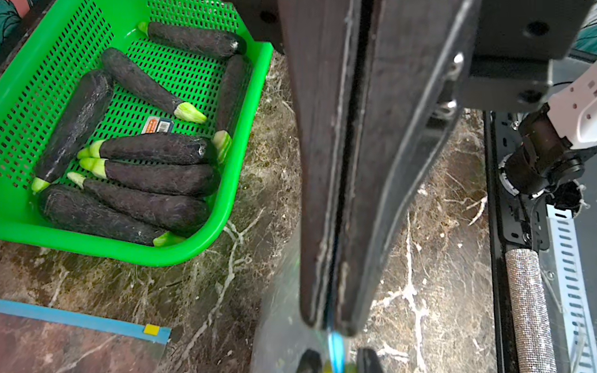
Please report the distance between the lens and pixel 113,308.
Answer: Approximately 0.46 m.
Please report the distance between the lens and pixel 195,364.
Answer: Approximately 0.44 m.
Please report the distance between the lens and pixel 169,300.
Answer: Approximately 0.46 m.
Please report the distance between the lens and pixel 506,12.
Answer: Approximately 0.09 m.
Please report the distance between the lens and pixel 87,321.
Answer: Approximately 0.45 m.
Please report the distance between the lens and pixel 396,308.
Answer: Approximately 0.48 m.
